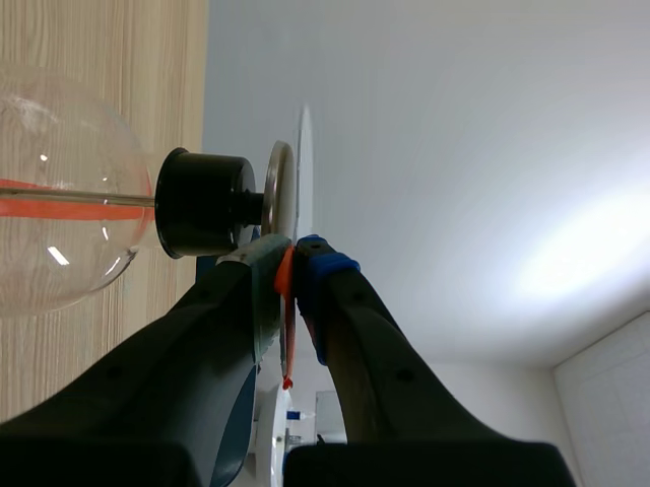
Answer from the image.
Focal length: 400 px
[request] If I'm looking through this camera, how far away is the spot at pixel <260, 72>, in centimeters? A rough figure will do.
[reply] 105
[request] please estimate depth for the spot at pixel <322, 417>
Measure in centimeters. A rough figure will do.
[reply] 259
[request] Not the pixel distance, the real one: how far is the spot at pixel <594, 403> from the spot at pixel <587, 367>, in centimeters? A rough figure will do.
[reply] 19
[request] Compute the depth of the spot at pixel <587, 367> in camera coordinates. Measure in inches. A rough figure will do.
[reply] 90
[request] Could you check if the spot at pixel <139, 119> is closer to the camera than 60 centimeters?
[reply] Yep
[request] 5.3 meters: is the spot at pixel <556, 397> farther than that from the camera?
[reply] Nope
